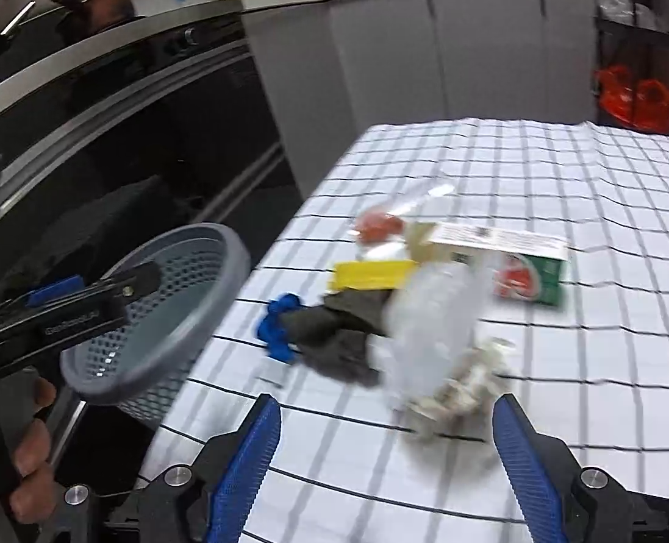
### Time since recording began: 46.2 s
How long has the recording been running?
It has been running for 46.2 seconds.

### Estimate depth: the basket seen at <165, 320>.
21.3 inches

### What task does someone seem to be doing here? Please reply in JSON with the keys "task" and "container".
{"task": "clearing a pile of assorted items off a table, apparently into a basket", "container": "gray perforated basket"}

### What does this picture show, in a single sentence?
It shows a hand-held gripper's view of a cluttered pile of packaging and crumpled items on a checked tablecloth, with a gray basket held at the left.

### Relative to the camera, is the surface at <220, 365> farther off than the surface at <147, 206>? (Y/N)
N

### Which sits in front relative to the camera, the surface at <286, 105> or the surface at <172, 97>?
the surface at <172, 97>

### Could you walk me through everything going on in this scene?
A table covered with a white cloth with a dark grid pattern holds a loose pile of items, including a green and white box, a yellow item, dark crumpled material, something bright blue and some clear or whitish plastic. On the left, a gray perforated basket is held beside the table by a second gripper, with a person's fingers visible near the edge. Two blue-padded gripper fingers reach in from the bottom, and there are dark glossy panels and gray cabinet-like surfaces behind.

